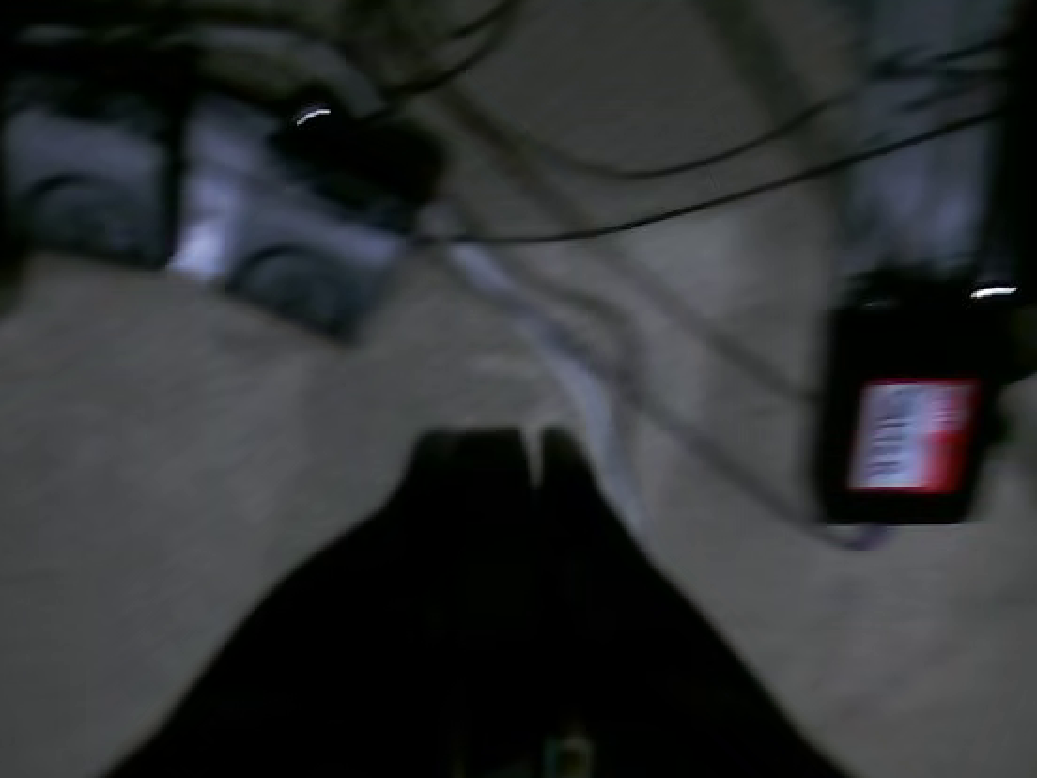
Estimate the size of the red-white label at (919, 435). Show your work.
Actual size ≈ 6.2 cm
Opposite edges: (857, 433), (967, 437)
Size in the image = √((967 - 857)² + (437 - 433)²) = 110 px
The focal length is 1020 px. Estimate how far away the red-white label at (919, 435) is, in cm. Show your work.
Distance = focal length × actual size / size in the image = 1020 × 6.2 / 110 = 57.5 cm
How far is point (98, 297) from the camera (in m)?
0.645
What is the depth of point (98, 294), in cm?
64.3
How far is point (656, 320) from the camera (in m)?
0.642
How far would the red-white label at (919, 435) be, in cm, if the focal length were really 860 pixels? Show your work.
Distance = focal length × actual size / size in the image = 860 × 6.2 / 110 = 48.5 cm
